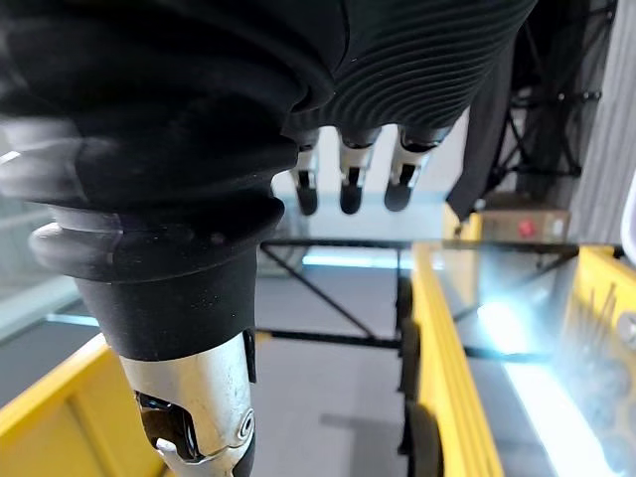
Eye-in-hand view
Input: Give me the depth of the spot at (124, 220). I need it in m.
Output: 0.056 m
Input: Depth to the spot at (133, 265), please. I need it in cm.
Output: 5.7 cm
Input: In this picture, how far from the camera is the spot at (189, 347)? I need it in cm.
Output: 7.4 cm
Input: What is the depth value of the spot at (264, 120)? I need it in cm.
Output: 6.1 cm
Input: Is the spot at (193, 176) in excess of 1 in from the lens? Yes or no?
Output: Yes
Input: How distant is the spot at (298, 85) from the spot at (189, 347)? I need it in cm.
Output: 6.5 cm
